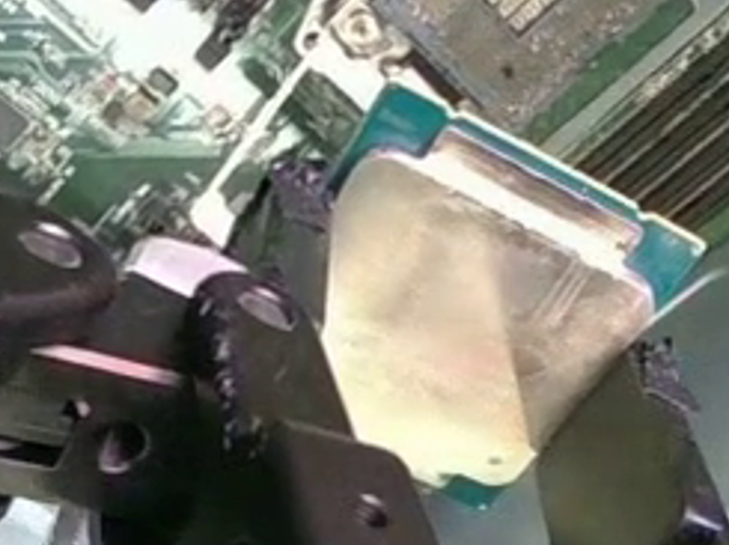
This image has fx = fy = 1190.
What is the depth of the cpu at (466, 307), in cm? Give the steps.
True size ≈ 4.0 cm
Endpoints: (329, 230), (597, 380)
Size in pixels = sqrt((597 - 329)^2 + (380 - 230)^2) = 307 px
Depth = focal length * true size / size in pixels = 1190 * 4.0 / 307 = 15.5 cm
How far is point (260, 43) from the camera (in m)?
0.297
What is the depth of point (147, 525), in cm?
11.0
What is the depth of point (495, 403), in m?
0.155
